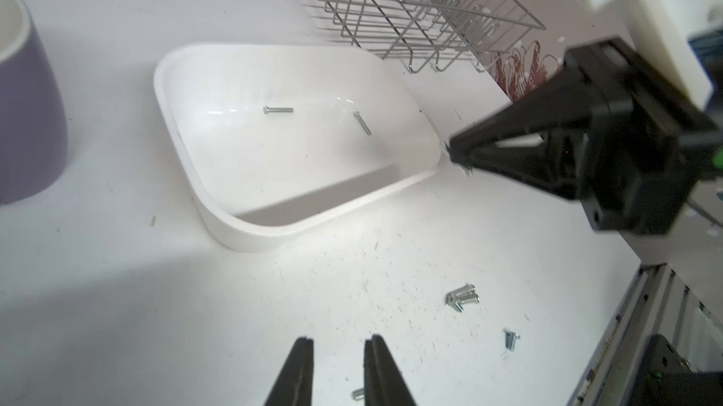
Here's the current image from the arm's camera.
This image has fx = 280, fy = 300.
Distance from the claw tips to the purple mug at (4,129) is estimated at 18.1 cm.
